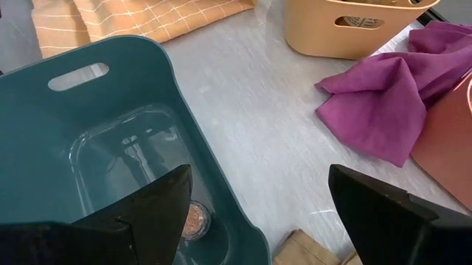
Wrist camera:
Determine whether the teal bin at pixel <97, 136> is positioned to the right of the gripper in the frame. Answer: no
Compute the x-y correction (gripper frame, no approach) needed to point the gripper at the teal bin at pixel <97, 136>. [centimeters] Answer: 20.4 centimeters to the left and 6.2 centimeters down
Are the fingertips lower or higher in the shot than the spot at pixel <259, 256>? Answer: higher
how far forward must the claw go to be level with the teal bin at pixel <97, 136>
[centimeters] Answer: 20.3 centimeters
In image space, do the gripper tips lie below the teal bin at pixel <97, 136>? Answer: yes
